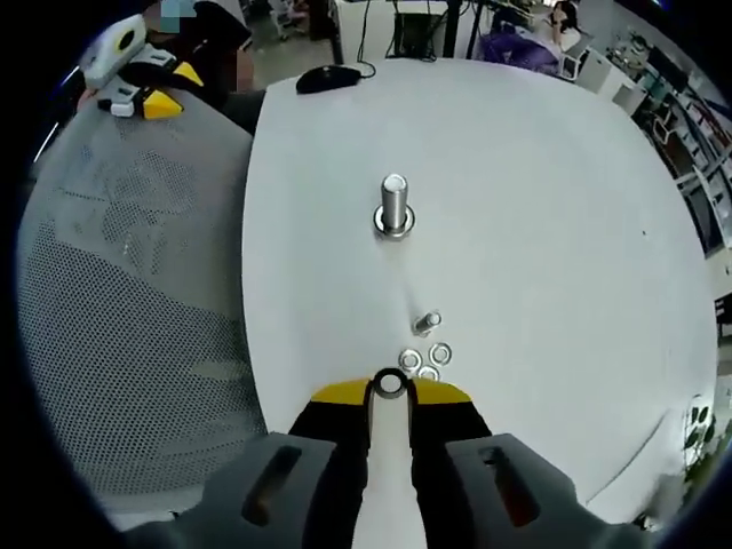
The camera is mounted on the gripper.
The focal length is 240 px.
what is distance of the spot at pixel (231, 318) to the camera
roughly 220 millimetres
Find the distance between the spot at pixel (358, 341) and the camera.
roughly 200 millimetres
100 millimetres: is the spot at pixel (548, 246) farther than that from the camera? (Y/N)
Y
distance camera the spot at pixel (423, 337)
roughly 199 millimetres
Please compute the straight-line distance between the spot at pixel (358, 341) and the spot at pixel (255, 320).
roughly 103 millimetres
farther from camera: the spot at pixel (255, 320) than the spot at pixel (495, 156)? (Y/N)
N
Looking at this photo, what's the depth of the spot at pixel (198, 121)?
roughly 207 millimetres
